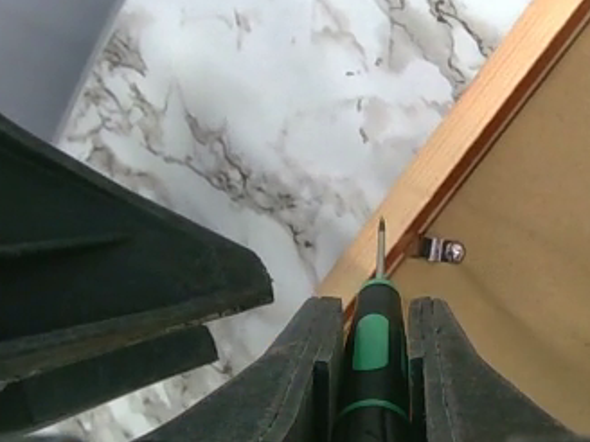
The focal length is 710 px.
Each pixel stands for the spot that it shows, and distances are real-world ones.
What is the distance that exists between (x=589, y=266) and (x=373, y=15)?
130 millimetres

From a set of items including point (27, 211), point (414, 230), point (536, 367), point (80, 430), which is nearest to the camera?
point (27, 211)

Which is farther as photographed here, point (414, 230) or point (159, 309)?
point (414, 230)

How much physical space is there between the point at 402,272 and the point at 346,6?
0.111 m

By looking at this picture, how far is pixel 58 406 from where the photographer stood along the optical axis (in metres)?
0.248

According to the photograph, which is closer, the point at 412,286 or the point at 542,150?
the point at 542,150

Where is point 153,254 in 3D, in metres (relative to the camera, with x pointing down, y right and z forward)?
(0.008, -0.034, 0.180)

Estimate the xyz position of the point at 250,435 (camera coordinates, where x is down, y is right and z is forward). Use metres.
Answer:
(0.024, -0.005, 0.080)

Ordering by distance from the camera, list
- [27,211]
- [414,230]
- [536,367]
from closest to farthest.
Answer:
[27,211]
[536,367]
[414,230]

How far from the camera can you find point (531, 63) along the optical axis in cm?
20.1

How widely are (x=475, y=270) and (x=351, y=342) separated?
0.311 feet

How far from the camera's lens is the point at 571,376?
194 millimetres

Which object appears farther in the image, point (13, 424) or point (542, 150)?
point (13, 424)

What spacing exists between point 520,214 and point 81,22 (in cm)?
31.5

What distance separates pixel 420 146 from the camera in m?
0.248

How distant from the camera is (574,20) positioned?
7.75 inches

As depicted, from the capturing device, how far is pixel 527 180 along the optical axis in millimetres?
208

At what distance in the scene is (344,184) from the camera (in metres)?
0.269

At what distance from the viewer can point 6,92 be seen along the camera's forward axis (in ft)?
1.429

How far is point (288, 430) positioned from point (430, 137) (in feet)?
0.520

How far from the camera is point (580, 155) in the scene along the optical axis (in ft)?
0.649

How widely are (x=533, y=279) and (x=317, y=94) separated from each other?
12.1 cm

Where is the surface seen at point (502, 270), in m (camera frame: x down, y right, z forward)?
(0.015, 0.064, 0.211)
